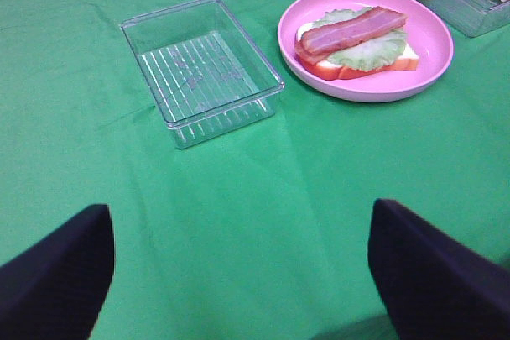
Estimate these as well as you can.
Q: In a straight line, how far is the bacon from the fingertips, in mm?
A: 413 millimeters
